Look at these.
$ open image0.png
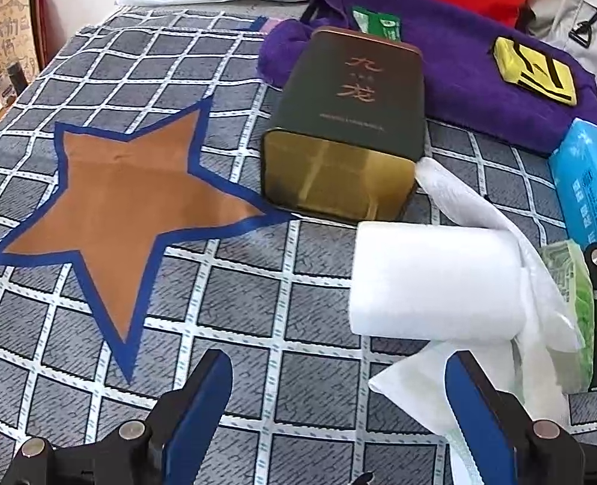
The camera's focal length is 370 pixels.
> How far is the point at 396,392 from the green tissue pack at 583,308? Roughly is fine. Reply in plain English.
The distance from the point at 396,392 to the green tissue pack at 583,308 is 10 centimeters.
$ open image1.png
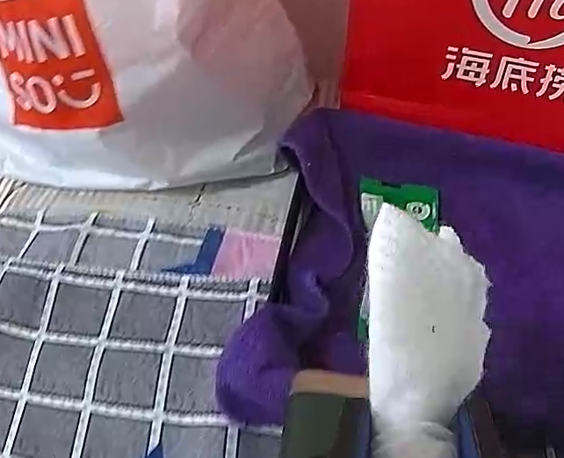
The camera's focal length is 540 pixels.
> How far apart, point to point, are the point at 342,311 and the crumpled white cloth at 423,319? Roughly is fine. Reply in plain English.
The crumpled white cloth at 423,319 lies at a distance from the point at 342,311 of about 19 centimeters.
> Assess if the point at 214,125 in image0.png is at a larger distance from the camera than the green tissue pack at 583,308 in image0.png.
Yes
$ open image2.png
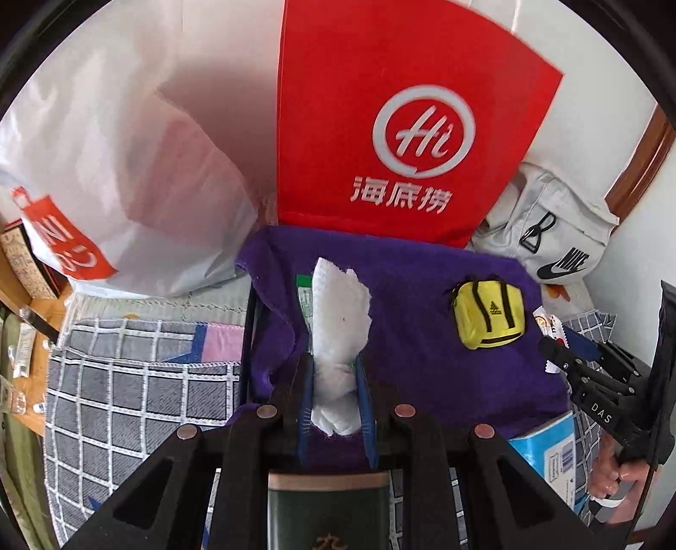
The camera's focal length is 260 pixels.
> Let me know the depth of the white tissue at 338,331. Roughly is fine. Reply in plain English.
The z-distance from the camera to the white tissue at 338,331 is 12 centimeters.
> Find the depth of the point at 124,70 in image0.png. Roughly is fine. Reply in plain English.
Looking through the camera, the point at 124,70 in image0.png is about 28 centimeters away.
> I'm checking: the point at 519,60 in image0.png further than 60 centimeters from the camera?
No
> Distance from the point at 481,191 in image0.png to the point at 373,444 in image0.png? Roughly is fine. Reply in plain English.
The segment joining the point at 373,444 in image0.png and the point at 481,191 in image0.png has a length of 19 centimeters.
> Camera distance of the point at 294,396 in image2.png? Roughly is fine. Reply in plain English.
From the lens, the point at 294,396 in image2.png is about 8 centimeters away.
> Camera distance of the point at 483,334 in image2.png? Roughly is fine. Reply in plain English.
From where the picture was taken, the point at 483,334 in image2.png is about 23 centimeters away.
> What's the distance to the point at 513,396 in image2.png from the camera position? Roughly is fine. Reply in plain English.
The point at 513,396 in image2.png lies at roughly 22 centimeters from the camera.
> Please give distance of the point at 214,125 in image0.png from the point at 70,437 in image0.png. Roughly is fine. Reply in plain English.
The direct distance between the point at 214,125 in image0.png and the point at 70,437 in image0.png works out to 21 centimeters.
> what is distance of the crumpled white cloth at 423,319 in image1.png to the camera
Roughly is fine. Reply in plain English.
In camera coordinates, the crumpled white cloth at 423,319 in image1.png has a depth of 12 centimeters.
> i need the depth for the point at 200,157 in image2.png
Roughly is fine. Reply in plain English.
The distance from the camera to the point at 200,157 in image2.png is 16 centimeters.
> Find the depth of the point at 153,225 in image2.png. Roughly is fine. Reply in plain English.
The distance between the lens and the point at 153,225 in image2.png is 13 centimeters.
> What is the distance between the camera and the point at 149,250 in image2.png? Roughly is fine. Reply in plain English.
The distance between the lens and the point at 149,250 in image2.png is 15 centimeters.
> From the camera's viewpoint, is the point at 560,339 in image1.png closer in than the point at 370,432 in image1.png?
No
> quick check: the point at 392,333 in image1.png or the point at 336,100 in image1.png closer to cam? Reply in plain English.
Of the point at 392,333 in image1.png and the point at 336,100 in image1.png, the camera is closer to the point at 392,333 in image1.png.
